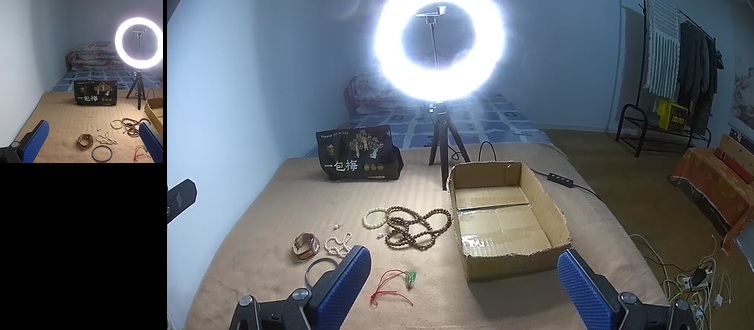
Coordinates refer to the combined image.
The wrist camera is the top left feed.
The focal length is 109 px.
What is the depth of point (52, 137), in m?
0.40
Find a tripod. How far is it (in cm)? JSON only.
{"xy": [139, 83], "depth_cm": 55.0}
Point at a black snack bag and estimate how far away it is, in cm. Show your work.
Pixel: (95, 93)
Endpoints: (74, 92), (117, 92)
Size in pixels = 117 − 74 = 43 px
Physical size ≈ 23.7 cm
Distance from the camera = focal length × physical size ÷ size in pixels = 109 × 23.7 ÷ 43 = 60.1 cm
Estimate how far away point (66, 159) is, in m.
0.31
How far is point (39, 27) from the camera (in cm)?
59.3
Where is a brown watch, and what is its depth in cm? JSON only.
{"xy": [86, 140], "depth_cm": 39.2}
